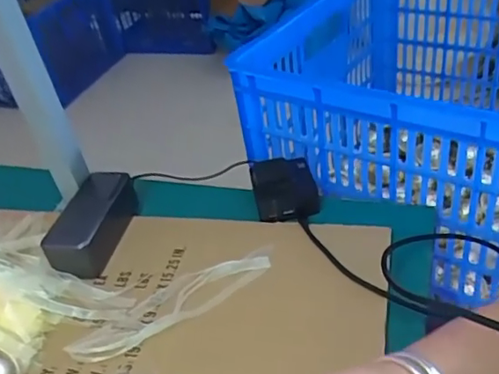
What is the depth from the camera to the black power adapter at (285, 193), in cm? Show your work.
Edge pixels: (253, 190), (318, 190)
Real span parallel to the image plane ≈ 7.7 cm
Apparent span = 318 - 253 = 65 px
Focal length ≈ 540 px
Depth = focal length * real span / apparent span = 540 * 7.7 / 65 = 64.0 cm
